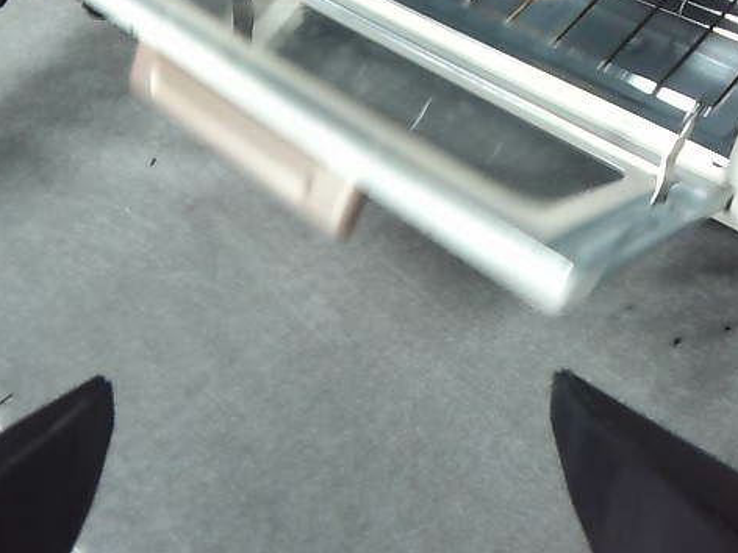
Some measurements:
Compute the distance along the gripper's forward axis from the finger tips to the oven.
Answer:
Roughly 10.7 inches.
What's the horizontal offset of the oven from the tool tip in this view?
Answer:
About 4.7 inches right.
